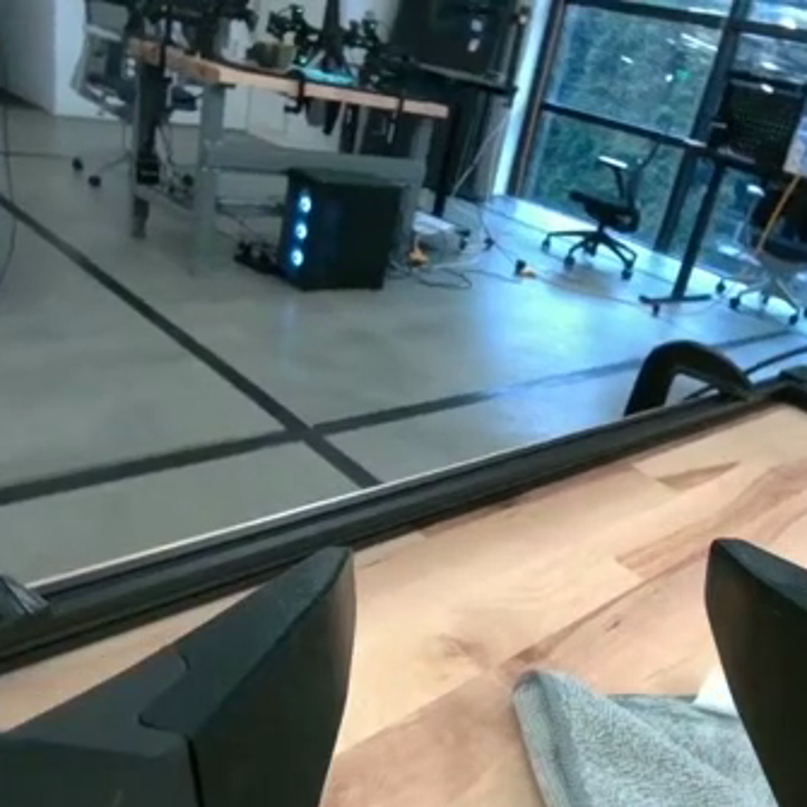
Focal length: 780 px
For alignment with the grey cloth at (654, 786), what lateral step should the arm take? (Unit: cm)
5.8 to the right
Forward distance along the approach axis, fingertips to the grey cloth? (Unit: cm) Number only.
11.6
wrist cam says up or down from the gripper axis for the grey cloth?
down
